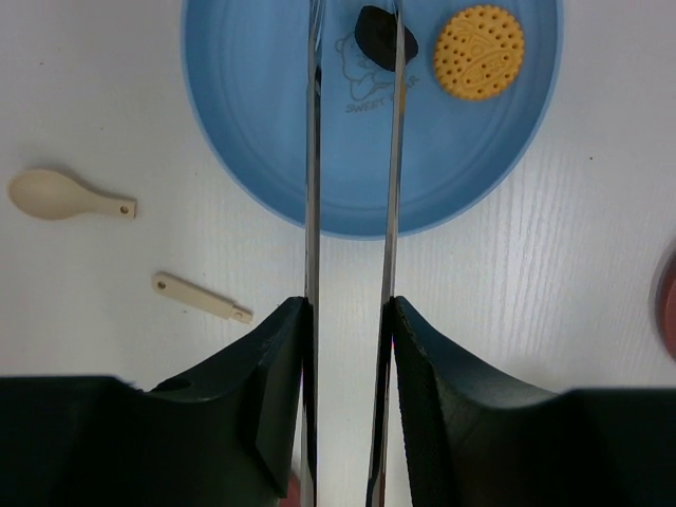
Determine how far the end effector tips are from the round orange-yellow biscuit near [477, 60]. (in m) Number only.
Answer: 0.161
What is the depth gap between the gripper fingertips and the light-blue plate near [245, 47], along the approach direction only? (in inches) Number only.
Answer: 6.3
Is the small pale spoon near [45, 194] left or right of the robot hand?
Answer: left
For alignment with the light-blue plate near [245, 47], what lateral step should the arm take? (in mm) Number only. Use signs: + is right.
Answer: -59
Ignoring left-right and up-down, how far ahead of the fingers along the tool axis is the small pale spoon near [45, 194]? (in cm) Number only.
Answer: 11.6
